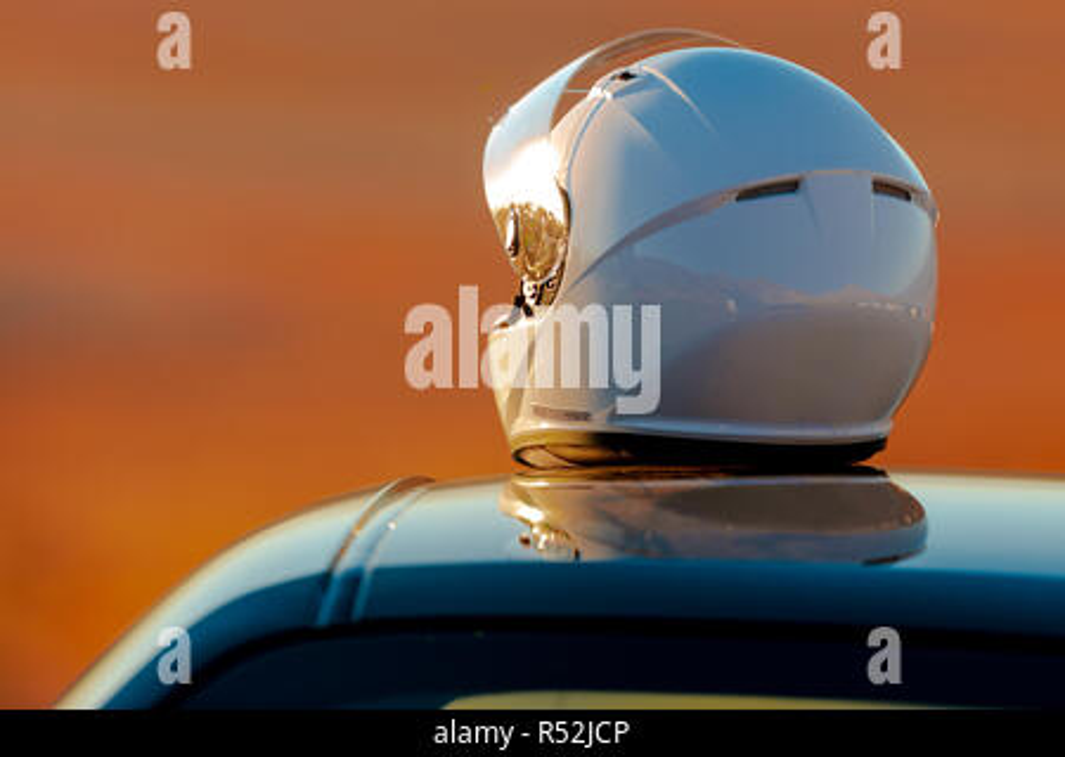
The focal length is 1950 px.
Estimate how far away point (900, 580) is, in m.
0.877
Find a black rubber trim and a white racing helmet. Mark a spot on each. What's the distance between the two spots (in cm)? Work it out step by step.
Black rubber trim: pixel (687, 450), depth ≈ 133.4 cm
White racing helmet: pixel (704, 263), depth ≈ 131.8 cm
Offset in the image plane ≈ 12.7 cm
Depth offset = 133.4 − 131.8 = 1.6 cm
Straight-line distance = √(offset in the image plane² + depth offset²) = √(12.7² + 1.6²) = 12.8 cm
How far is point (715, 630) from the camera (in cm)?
85.4
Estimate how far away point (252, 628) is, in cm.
88.6
